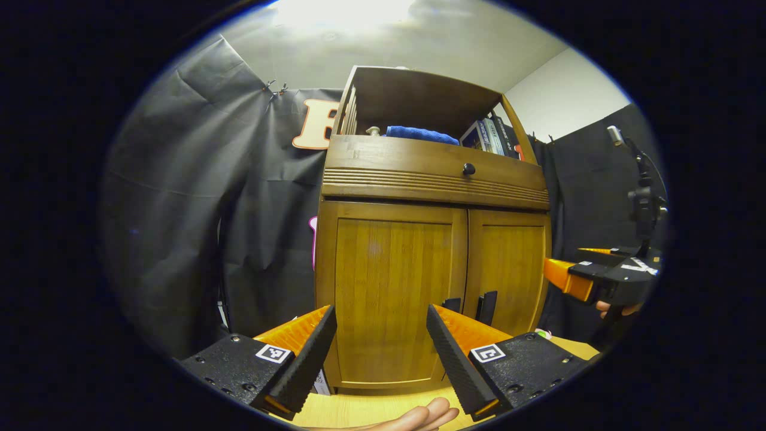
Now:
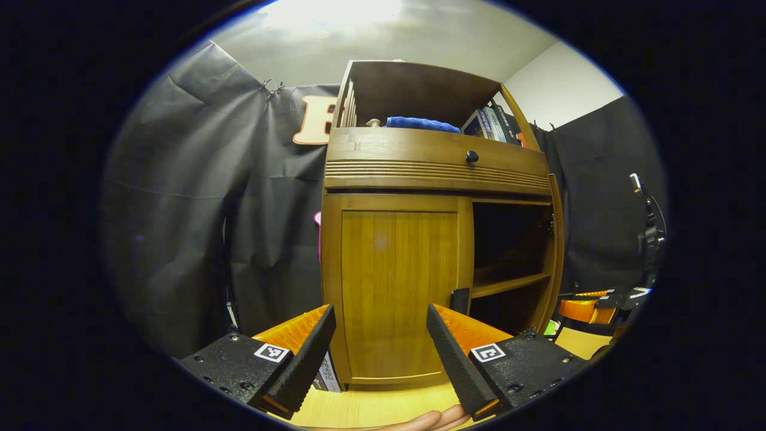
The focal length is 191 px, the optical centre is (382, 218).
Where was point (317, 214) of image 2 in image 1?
[313, 219]
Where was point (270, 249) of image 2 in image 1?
[264, 251]
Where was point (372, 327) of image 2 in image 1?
[363, 334]
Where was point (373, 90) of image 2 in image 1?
[375, 96]
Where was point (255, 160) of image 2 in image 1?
[253, 161]
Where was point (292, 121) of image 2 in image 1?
[293, 124]
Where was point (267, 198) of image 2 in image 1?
[263, 200]
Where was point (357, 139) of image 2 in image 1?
[357, 147]
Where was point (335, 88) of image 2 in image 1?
[337, 93]
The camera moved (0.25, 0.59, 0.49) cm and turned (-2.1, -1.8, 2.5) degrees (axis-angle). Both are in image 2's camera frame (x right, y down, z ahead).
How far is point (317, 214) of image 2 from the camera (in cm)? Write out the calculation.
In image 1: (313, 219)
Lens distortion: small
With the camera's turn undone = (313, 219) rotated by (2.1, 1.8, -2.5) degrees = (320, 215)
Disparity in x = 320 - 317 = 3 px, too small to triangulate
Estimated depth ~ 68.3 cm
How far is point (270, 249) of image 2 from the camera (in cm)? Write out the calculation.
In image 1: (264, 251)
Lens distortion: too large to triangulate
Estimated depth ~ 59.7 cm
